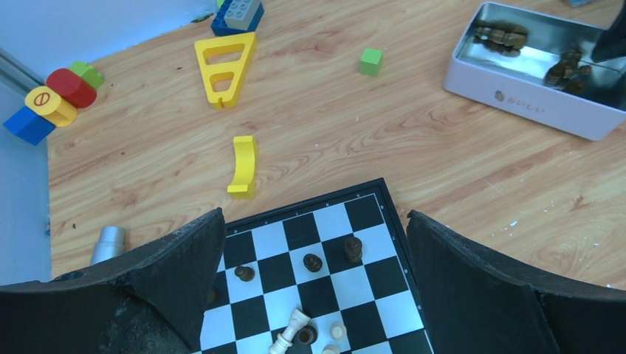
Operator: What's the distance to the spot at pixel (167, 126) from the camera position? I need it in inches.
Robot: approximately 17.7 inches
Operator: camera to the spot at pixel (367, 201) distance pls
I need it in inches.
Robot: approximately 13.8 inches
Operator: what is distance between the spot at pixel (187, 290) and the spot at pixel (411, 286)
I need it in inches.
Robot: approximately 10.1 inches
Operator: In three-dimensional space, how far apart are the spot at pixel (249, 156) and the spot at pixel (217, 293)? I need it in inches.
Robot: approximately 6.5 inches
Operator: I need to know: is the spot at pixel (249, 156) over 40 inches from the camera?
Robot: no
